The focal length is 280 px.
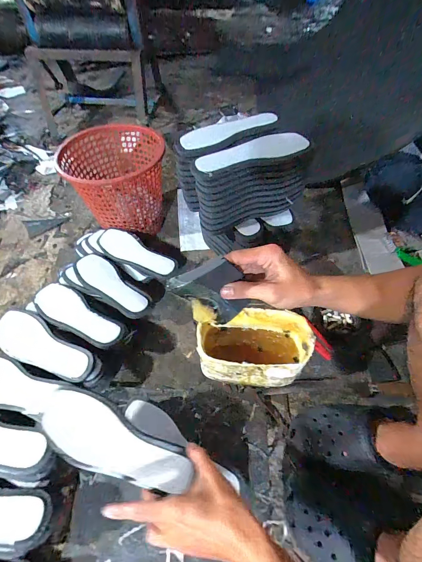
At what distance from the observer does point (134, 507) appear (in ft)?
1.065

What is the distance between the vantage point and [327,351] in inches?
24.04

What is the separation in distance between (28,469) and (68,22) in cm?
142.5

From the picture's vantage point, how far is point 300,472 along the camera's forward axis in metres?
0.458

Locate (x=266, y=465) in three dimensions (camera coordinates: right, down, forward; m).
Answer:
(0.098, 0.328, 0.497)

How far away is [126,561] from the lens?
0.423 metres

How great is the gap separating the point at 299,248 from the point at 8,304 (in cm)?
76.9

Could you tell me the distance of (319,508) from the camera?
42.5cm

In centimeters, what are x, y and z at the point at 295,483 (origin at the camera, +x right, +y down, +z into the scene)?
(13.6, 32.4, 44.9)

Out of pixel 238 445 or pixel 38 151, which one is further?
pixel 38 151

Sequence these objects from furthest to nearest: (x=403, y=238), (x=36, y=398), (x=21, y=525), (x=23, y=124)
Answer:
(x=23, y=124), (x=403, y=238), (x=36, y=398), (x=21, y=525)

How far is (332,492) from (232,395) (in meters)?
0.216

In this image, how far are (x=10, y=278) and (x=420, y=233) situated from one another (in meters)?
1.130

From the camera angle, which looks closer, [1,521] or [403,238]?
[1,521]

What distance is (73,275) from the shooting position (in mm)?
647

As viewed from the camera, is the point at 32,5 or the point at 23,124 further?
the point at 23,124

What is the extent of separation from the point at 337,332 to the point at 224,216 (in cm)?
36.3

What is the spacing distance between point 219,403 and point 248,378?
81 mm

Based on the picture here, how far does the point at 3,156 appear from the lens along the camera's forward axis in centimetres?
108.4

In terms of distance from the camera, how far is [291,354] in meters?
0.567

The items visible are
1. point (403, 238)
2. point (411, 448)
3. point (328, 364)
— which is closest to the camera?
point (411, 448)

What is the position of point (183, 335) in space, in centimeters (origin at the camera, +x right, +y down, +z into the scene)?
(-6.3, 12.6, 64.5)

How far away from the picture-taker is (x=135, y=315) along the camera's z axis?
1.956ft
